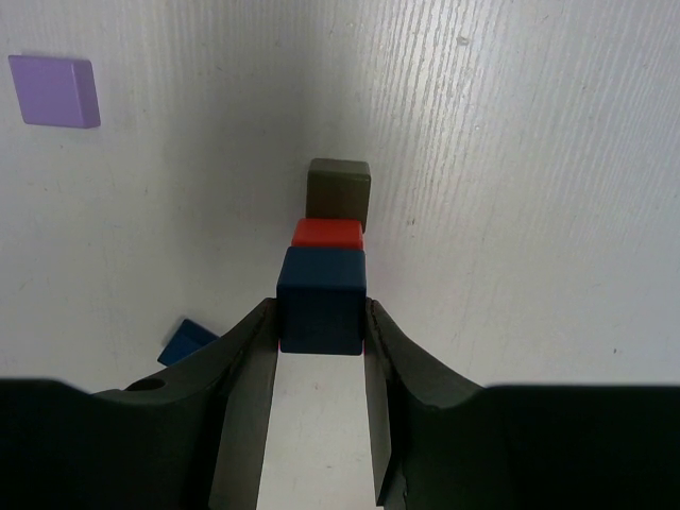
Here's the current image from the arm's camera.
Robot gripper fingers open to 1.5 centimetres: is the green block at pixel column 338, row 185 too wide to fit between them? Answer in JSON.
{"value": true}

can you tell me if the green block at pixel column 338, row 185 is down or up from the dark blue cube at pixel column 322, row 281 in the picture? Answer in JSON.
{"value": "up"}

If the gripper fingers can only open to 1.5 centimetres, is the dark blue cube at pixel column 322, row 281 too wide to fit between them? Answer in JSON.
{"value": true}

